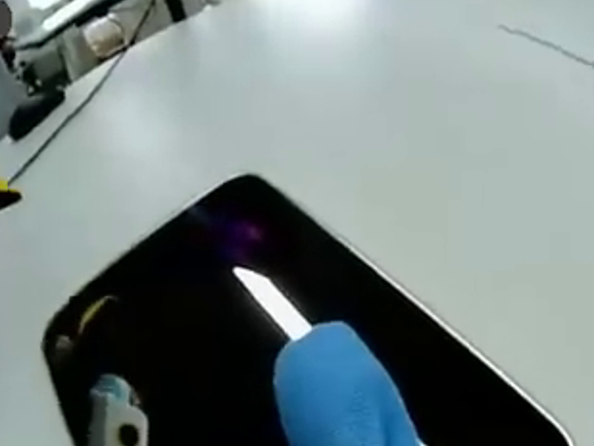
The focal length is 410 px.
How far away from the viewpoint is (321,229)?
0.195m

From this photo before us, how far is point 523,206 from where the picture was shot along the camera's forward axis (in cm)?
18.5

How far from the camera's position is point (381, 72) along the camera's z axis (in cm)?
30.8

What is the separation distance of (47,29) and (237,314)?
71.8 cm

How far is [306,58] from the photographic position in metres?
0.355

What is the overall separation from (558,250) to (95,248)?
0.263m

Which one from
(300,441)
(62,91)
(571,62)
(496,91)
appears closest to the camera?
(300,441)

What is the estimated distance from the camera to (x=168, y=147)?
298 millimetres

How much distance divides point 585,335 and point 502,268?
48 mm

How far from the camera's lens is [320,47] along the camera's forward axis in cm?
36.9

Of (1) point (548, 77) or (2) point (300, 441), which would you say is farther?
(1) point (548, 77)

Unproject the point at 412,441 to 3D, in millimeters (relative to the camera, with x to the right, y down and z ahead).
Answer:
(36, 67, 110)

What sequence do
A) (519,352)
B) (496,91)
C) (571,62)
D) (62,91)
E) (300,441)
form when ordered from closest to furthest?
(300,441) → (519,352) → (496,91) → (571,62) → (62,91)

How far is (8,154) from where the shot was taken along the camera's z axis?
0.453 meters

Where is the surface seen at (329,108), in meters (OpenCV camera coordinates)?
(0.021, -0.082, 0.280)

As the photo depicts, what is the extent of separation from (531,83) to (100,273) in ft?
1.075

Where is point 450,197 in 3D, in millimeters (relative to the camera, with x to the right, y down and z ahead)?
(78, -16, 199)

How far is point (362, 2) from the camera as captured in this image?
0.464m

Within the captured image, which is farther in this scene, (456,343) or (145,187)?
(145,187)

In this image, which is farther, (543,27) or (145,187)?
(543,27)

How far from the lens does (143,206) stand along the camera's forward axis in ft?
0.829

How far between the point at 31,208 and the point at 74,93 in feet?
0.943

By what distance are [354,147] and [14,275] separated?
0.259m
